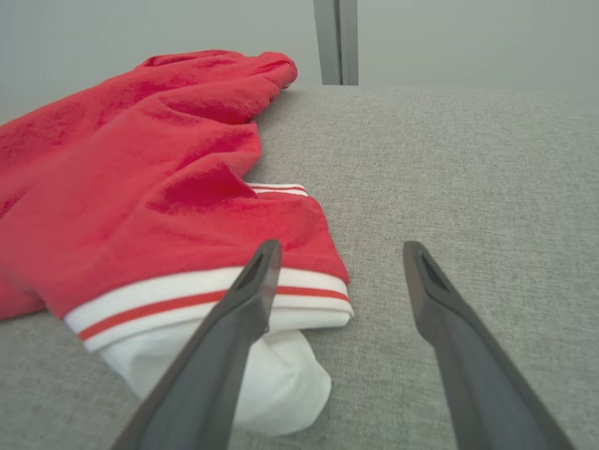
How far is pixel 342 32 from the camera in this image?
0.555 meters

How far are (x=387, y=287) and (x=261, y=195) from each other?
0.091m

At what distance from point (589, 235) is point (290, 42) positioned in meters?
0.592

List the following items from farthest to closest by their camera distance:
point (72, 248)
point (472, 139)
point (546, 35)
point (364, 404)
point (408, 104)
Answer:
1. point (546, 35)
2. point (408, 104)
3. point (472, 139)
4. point (72, 248)
5. point (364, 404)

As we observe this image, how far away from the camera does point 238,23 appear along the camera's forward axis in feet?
1.925

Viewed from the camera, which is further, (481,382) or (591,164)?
(591,164)

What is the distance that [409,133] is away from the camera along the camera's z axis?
0.772 ft

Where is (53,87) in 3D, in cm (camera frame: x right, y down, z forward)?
(-59.1, -33.1, 77.7)

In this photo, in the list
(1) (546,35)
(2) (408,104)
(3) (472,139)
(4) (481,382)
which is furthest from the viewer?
(1) (546,35)

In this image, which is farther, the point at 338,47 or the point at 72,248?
the point at 338,47

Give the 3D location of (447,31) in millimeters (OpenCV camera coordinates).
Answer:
(252, -330, 497)

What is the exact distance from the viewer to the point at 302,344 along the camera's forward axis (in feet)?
0.386

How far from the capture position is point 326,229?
169 millimetres

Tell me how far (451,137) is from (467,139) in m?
0.012

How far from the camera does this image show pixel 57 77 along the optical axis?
2.482 feet

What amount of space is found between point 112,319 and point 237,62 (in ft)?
0.854

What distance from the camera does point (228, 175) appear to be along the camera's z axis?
17.8cm

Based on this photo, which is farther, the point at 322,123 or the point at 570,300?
the point at 322,123

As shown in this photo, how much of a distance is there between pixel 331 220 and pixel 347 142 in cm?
8.6

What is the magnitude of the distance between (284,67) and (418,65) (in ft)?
1.234

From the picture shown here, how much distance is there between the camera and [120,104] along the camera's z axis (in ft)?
0.850

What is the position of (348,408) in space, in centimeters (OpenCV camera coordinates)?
(1.8, 6.9, 11.4)

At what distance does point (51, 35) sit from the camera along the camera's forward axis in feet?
2.241
